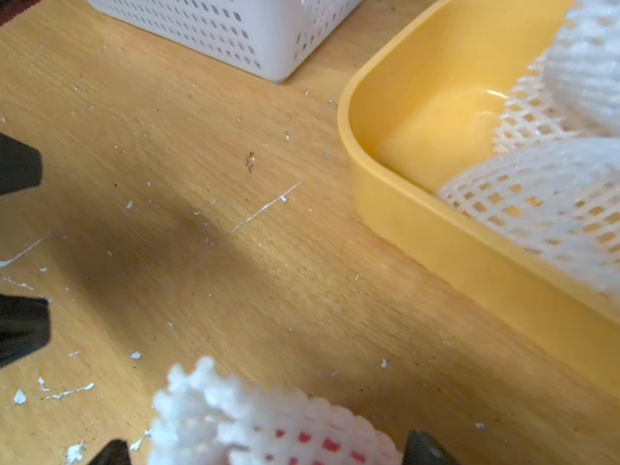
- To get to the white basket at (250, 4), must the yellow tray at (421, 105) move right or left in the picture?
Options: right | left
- left
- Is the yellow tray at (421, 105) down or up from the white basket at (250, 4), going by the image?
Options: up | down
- down
